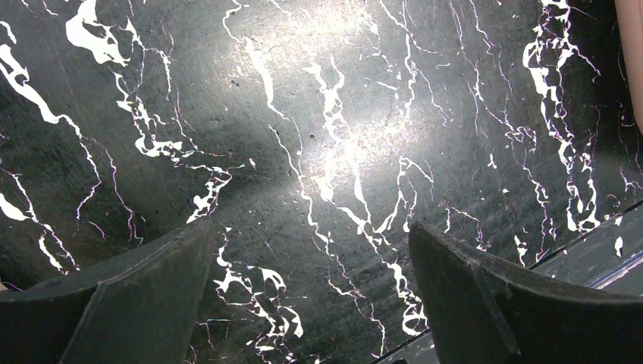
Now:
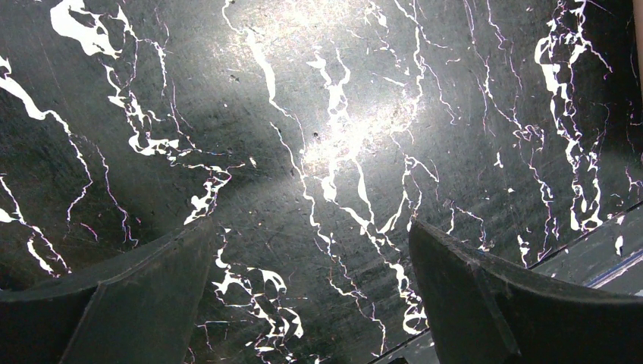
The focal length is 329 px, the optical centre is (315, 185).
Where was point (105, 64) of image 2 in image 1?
[115, 72]
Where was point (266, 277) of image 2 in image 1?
[266, 276]
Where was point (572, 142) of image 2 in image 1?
[564, 143]
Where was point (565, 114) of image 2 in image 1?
[556, 115]
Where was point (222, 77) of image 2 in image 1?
[223, 83]
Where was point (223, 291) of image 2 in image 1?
[224, 289]
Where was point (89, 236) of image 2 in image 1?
[97, 234]
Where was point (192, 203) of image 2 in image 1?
[194, 203]
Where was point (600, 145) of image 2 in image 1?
[593, 146]
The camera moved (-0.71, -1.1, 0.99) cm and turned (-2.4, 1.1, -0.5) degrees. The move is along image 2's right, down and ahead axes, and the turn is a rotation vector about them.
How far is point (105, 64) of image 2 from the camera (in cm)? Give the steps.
Match in image 1: (115, 72)
Lens distortion: small
With the camera's turn undone = (115, 72) rotated by (2.4, -1.1, 0.5) degrees = (104, 53)
Shift in y = 53 - 64 = -11 px
Pixels from centre = 53 - 185 = -132 px
Depth = (focal length * move down - pixels from centre * move ahead) / shift = (329 * (-1.1) - (-132) * 0.99) / (-11) = (-361.9 - (-130.68)) / (-11) = -231.22 / (-11) = 21.0 cm
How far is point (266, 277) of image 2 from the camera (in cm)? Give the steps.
Match in image 1: (266, 276)
Lens distortion: small
With the camera's turn undone = (266, 276) rotated by (2.4, -1.1, 0.5) degrees = (259, 261)
Shift in y = 261 - 277 = -16 px
Pixels from centre = 261 - 185 = 76 px
Depth = (focal length * move down - pixels from centre * move ahead) / shift = (329 * (-1.1) - 76 * 0.99) / (-16) = (-361.9 - 75.24) / (-16) = -437.14 / (-16) = 27.3 cm
